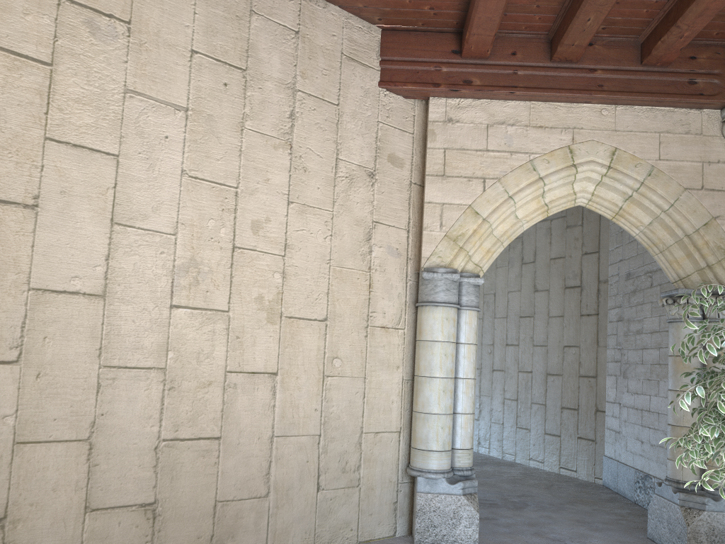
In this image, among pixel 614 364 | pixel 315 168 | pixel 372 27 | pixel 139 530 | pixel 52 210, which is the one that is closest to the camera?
pixel 52 210

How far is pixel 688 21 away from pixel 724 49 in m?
0.75

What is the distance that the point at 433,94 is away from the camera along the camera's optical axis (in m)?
4.20

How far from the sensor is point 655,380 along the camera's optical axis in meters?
5.37

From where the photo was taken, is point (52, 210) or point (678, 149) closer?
point (52, 210)

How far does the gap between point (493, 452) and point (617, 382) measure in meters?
2.29

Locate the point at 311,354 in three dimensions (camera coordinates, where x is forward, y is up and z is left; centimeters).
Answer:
(372, -32, 30)

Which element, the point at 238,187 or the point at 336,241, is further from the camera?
the point at 336,241

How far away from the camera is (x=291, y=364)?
143 inches

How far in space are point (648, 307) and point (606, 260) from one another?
1.18m

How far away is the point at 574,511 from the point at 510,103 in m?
3.29

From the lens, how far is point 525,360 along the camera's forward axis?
7642 millimetres

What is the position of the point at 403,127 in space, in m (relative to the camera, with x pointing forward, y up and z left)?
(4.27, 1.18, -0.28)

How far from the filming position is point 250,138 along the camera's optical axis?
3.50 metres

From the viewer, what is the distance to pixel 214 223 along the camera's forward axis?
3.34 m

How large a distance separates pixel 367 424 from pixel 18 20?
282 cm

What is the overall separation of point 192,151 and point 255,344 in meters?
1.08

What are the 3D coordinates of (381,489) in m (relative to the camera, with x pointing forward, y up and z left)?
(4.03, -1.21, -0.12)

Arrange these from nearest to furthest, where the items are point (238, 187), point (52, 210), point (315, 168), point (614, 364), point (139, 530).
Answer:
point (52, 210) → point (139, 530) → point (238, 187) → point (315, 168) → point (614, 364)

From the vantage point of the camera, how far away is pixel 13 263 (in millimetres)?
2719

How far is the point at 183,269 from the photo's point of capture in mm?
3219

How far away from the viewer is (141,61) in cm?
312

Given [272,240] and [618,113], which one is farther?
[618,113]
